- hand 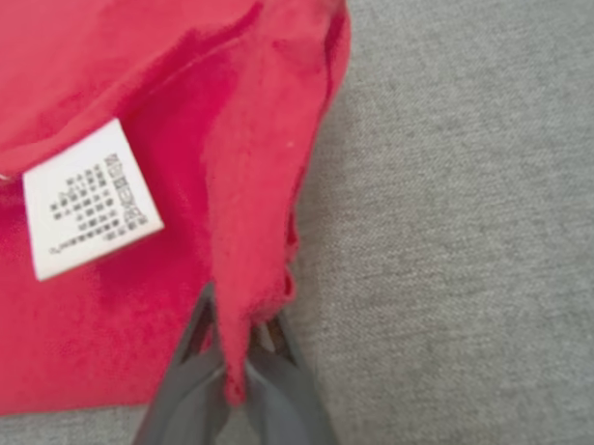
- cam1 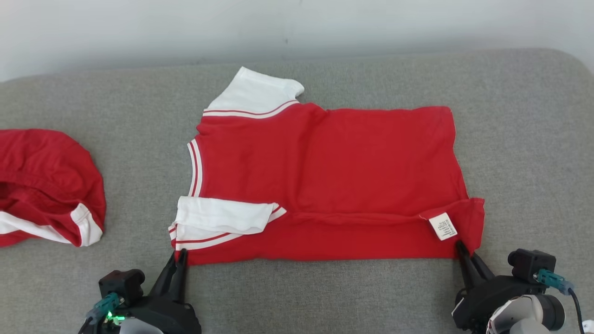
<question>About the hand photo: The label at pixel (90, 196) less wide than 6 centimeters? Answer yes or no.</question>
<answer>yes</answer>
